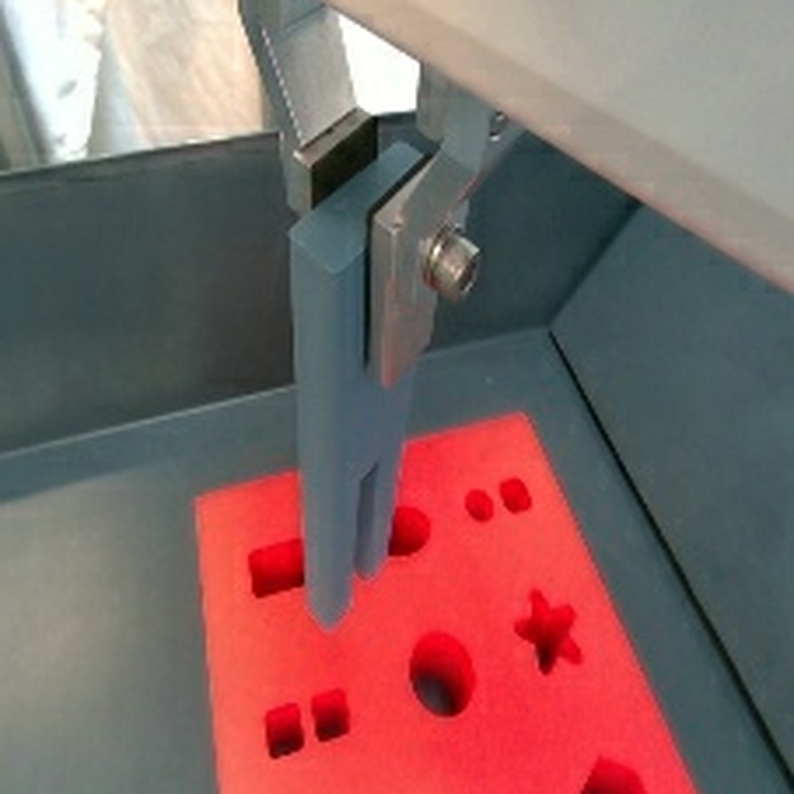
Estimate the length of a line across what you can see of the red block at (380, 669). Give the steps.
Physical span ≈ 23.0 cm
Opposite edges: (210, 685), (631, 647)
Apparent span = √((631 - 210)² + (685 - 647)²) = 423 px
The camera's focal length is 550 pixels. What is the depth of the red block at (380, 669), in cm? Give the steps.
Distance from the camera = focal length × physical span / apparent span = 550 × 23.0 / 423 = 29.9 cm
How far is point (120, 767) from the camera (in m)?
0.310
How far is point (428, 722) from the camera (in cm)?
27.9
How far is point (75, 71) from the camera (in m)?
0.373
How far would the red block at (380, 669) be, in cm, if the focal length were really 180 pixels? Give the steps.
Distance from the camera = focal length × physical span / apparent span = 180 × 23.0 / 423 = 9.8 cm
